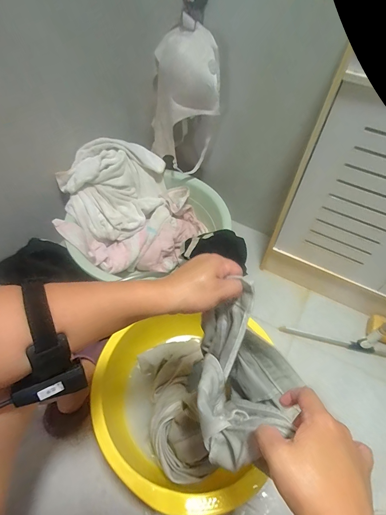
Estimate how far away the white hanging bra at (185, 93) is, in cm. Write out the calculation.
Opposite edges: (184, 11), (178, 170)
Physical size ≈ 44.6 cm
Size in the image = sqrt((184 - 178)^2 + (170 - 11)^2) = 159 px
Focal length ≈ 290 px
Distance = focal length * physical size / size in the image = 290 * 44.6 / 159 = 81.3 cm
